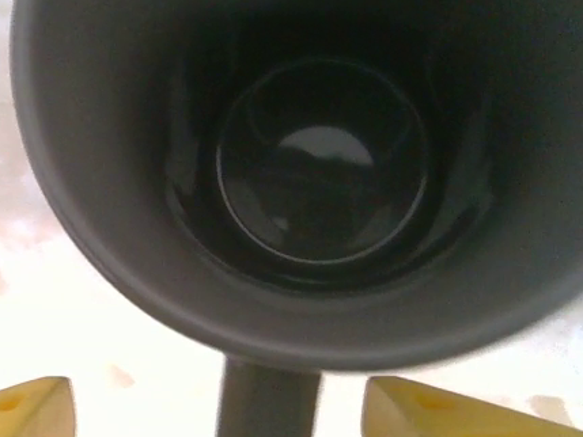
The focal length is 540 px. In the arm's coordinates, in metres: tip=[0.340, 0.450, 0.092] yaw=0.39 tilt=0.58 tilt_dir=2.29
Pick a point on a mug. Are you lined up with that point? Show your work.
Mug: pixel (334, 106)
Going straight down, the gripper lands at: (269, 335)
Gap right in the picture ~ 0.023 m
Gap up in the picture ~ 0.071 m
Picture right, in the arm's axes = (cos(yaw), sin(yaw)) = (cos(0.39), sin(0.39)) = (0.925, 0.380)
Picture up, in the arm's axes = (-sin(yaw), cos(yaw)) = (-0.380, 0.925)
Move = gap right * picture right + gap up * picture up = 0.023 * (0.925, 0.380) + 0.071 * (-0.380, 0.925) = (-0.006, 0.074) m
New position = tip + move = (0.340, 0.450) + (-0.006, 0.074) = (0.334, 0.524) m
Distance to move = sqrt((-0.006)**2 + 0.074**2) = 0.074 m
Lined up (within 0.02 m)? 0.074 >= 0.02, so no
